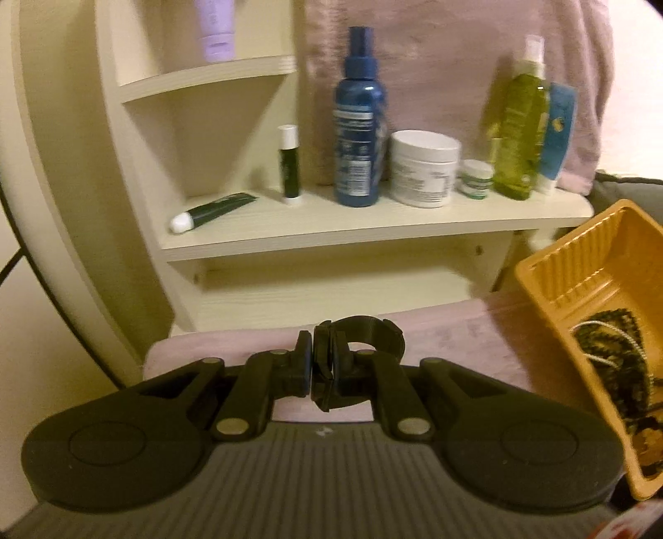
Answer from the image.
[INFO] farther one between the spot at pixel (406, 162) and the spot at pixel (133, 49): spot at pixel (406, 162)
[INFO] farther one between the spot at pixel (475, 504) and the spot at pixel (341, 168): spot at pixel (341, 168)
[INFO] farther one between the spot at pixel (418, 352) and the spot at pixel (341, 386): spot at pixel (418, 352)
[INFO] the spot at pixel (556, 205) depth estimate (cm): 28
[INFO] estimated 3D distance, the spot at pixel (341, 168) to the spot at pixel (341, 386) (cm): 19
